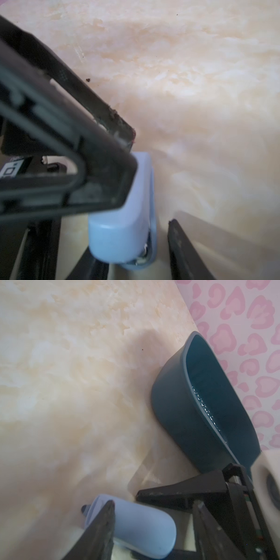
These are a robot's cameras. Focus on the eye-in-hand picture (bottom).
<question>In the gripper's own coordinates, how far up or down is the tub near (177, 406) from its approach axis (cm)?</question>
<answer>up 2.0 cm</answer>
<question>Robot, how far forward along the gripper's pointing direction is the tub near (177, 406) from your fingertips?
[a] 2.9 cm
[b] 10.5 cm
[c] 5.5 cm</question>
<answer>[b]</answer>
<question>Lateral offset, tool tip to the tub near (177, 406)?
[a] left 3.0 cm
[b] right 3.0 cm</question>
<answer>[b]</answer>
